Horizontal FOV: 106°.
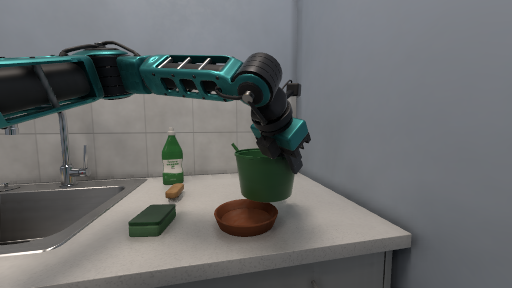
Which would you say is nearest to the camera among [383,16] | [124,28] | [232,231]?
[232,231]

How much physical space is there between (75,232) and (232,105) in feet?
2.23

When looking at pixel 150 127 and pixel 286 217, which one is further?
pixel 150 127

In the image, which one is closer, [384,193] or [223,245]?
[223,245]

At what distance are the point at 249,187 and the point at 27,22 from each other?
1.07 m

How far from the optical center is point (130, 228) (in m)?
0.39

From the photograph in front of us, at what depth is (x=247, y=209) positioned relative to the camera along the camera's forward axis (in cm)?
51.0

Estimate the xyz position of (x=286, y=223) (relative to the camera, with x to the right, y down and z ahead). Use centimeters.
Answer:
(7.1, 18.6, 45.1)

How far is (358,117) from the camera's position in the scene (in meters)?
0.56

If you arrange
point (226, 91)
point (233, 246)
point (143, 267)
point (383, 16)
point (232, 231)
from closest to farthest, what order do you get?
point (226, 91)
point (143, 267)
point (233, 246)
point (232, 231)
point (383, 16)

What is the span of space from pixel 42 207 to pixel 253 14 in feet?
3.75

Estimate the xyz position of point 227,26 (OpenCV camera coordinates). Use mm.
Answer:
(-131, -540, 885)

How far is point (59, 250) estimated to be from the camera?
35.5 cm

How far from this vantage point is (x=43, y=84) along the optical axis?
249mm

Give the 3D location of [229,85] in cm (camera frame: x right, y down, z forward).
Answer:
(-3.8, -8.3, 27.3)

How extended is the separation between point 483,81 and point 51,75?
0.62m

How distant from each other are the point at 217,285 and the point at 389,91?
1.842ft

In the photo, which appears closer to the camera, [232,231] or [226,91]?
[226,91]

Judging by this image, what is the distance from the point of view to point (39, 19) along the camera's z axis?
74.4cm

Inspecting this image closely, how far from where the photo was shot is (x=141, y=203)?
573 mm

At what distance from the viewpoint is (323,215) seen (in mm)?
491

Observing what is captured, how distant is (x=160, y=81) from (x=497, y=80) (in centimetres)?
51.1

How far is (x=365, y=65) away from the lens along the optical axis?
52.6 cm
